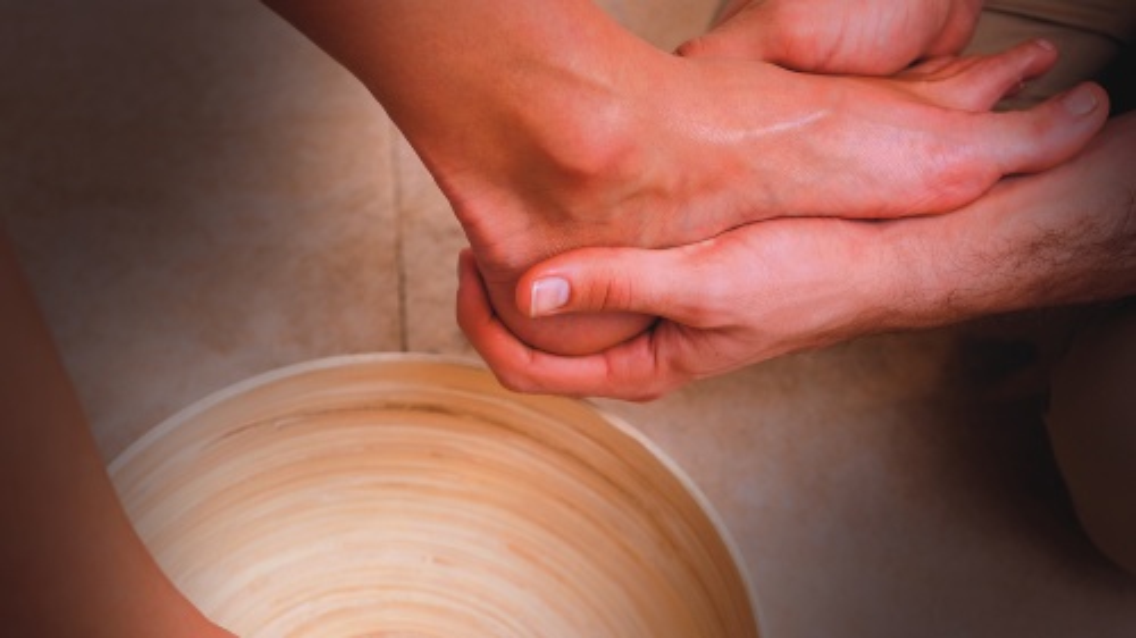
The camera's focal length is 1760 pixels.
dist the wooden bowl at (426, 509) to the spot at pixel (57, 30), in meters? 0.285 meters or so.
Tell me if the wooden bowl is beyond 2 meters from the camera. No.
Estimate depth: the spot at pixel (685, 14). Answer in meters. Around 0.878 meters.
Can you estimate how far the spot at pixel (344, 502) is from the spot at pixel (671, 368), in meters? Roughly 0.169 meters.
